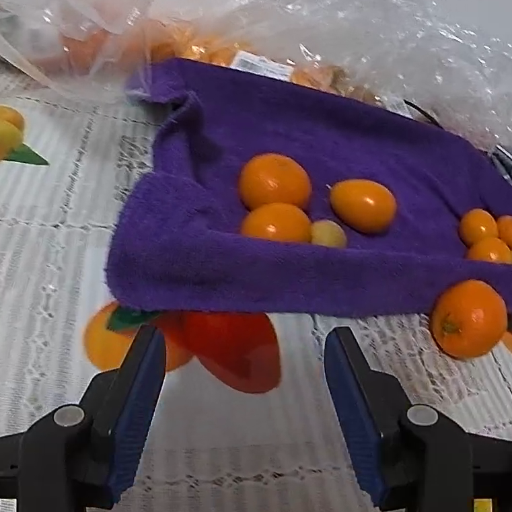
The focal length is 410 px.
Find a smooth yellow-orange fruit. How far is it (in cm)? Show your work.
Pixel: (365, 206)
Endpoints: (330, 194), (395, 216)
Size in pixels = √((395 - 330)² + (216 - 194)²) = 69 px
Actual size ≈ 4.3 cm
Depth = focal length · actual size / size in pixels = 410 · 4.3 / 69 = 25.6 cm
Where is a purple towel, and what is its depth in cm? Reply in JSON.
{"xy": [178, 251], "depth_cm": 15.7}
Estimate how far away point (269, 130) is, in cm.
32.8
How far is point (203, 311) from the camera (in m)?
0.178
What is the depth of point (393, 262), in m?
0.189
